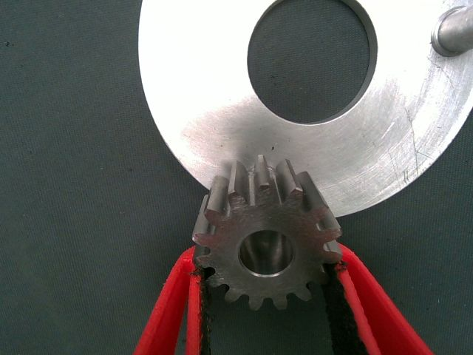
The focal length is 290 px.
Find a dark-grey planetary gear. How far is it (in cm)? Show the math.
Position in the image: (260, 254)
Edge pixels: (211, 267), (323, 199)
Size in pixels = √((323 - 211)² + (267 - 199)²) = 131 px
True size ≈ 3.6 cm
Distance = focal length × true size / size in pixels = 290 × 3.6 / 131 = 8.0 cm
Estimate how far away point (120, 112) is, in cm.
12.4
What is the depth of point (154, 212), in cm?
13.7
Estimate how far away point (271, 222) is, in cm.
7.5
